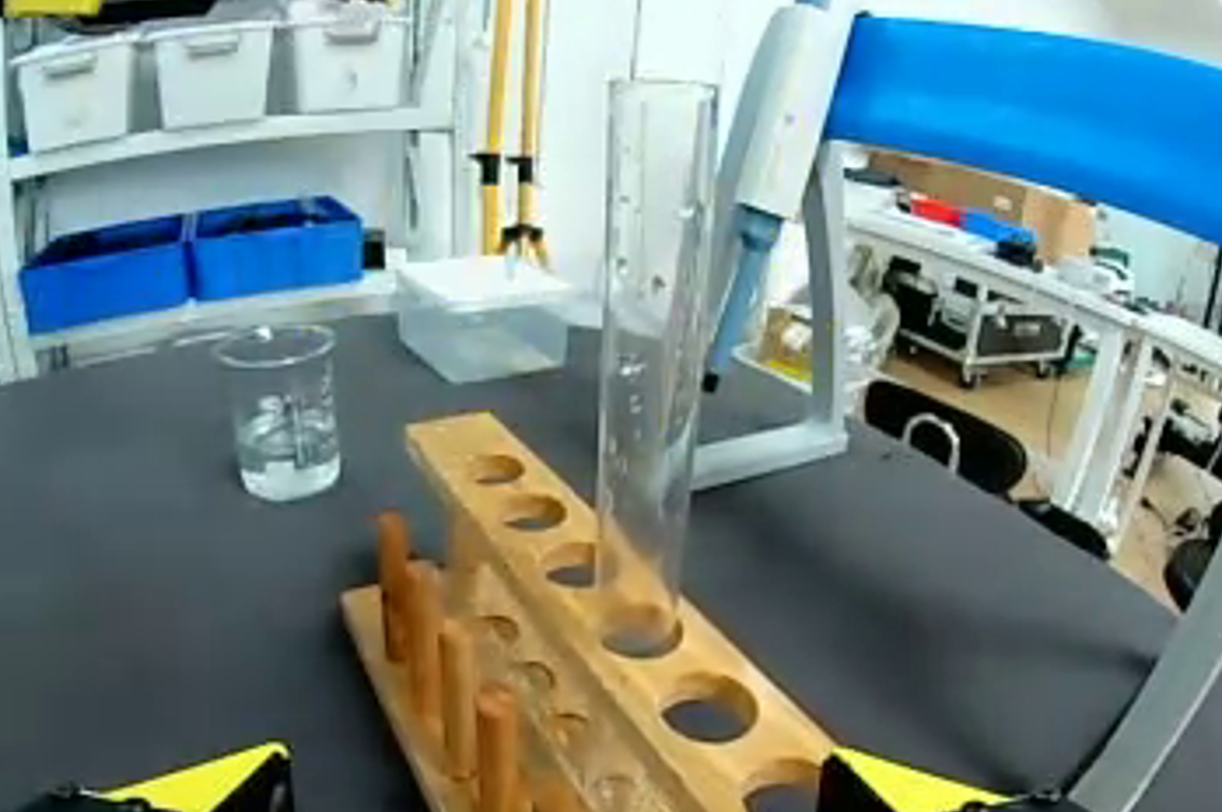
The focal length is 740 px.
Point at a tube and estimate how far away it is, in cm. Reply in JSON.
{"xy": [660, 120], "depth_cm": 11.9}
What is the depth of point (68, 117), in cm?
118.1
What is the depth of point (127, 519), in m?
0.36
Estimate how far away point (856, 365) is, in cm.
234.4
